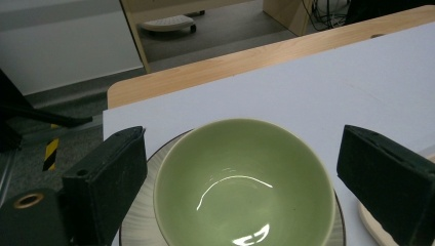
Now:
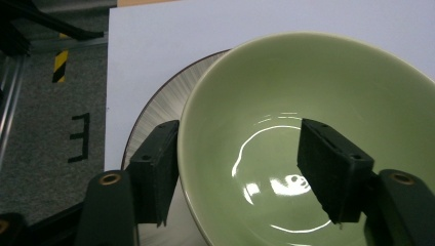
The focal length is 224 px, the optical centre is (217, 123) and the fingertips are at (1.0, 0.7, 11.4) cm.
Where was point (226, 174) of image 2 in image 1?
[192, 214]
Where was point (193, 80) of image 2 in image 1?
[165, 154]
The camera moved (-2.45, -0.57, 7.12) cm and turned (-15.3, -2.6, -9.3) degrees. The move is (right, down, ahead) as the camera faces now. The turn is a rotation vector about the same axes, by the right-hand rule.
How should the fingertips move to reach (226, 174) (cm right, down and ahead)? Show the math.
Same point in image 1: (192, 214)
Lens distortion: small
With the camera's turn undone = (192, 214) rotated by (15.3, 2.6, 9.3) degrees = (195, 146)
Shift in x = 195 - 226 = -31 px
Pixels from centre = 195 - 217 = -22 px
Depth = (focal length * move right - pixels from centre * move ahead) / shift = (224 * (-2.45) - (-22) * 7.12) / (-31) = (-548.8 - (-156.64)) / (-31) = -392.16 / (-31) = 12.7 cm
Right of the camera = (x - centre x) * depth / focal length = (226 - 217) * 12.7 / 224 = 0.5 cm
Down from the camera = (y - centre y) * depth / focal length = (174 - 123) * 12.7 / 224 = 2.9 cm
Offset = (right, down, depth) - fingertips = (0.5, 2.9, 12.7) - (1.0, 0.7, 11.4) = (-0.5, 2.2, 1.3) cm
Between the fingers? no
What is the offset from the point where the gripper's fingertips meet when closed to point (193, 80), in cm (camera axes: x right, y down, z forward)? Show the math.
Same point in image 1: (165, 154)
Lens distortion: small
With the camera's turn undone = (165, 154) rotated by (15.3, 2.6, 9.3) degrees = (176, 86)
Shift in x = 176 - 193 = -17 px
Pixels from centre = 176 - 217 = -41 px
Depth = (focal length * move right - pixels from centre * move ahead) / shift = (224 * (-2.45) - (-41) * 7.12) / (-17) = (-548.8 - (-291.92)) / (-17) = -256.88 / (-17) = 15.1 cm
Right of the camera = (x - centre x) * depth / focal length = (193 - 217) * 15.1 / 224 = -1.6 cm
Down from the camera = (y - centre y) * depth / focal length = (80 - 123) * 15.1 / 224 = -2.9 cm
Offset = (right, down, depth) - fingertips = (-1.6, -2.9, 15.1) - (1.0, 0.7, 11.4) = (-2.6, -3.6, 3.7) cm
Between the fingers? no
